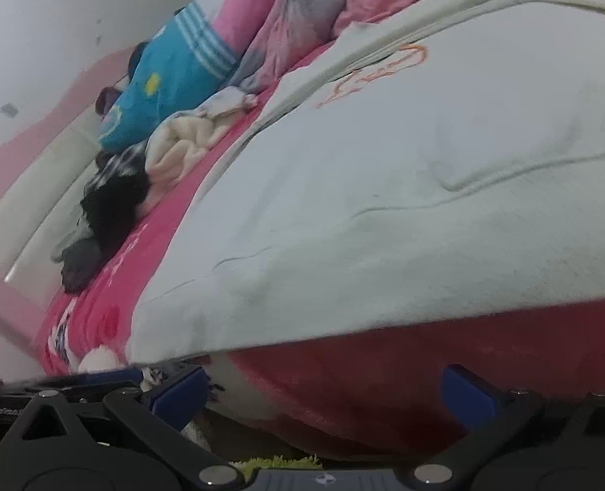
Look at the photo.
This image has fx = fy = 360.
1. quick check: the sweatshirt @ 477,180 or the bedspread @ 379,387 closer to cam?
the sweatshirt
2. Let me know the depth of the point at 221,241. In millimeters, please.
292 millimeters
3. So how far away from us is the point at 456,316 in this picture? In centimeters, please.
13.7 centimeters
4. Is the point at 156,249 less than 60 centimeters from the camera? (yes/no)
yes
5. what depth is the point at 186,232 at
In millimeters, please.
395 millimeters
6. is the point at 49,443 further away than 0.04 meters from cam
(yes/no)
yes
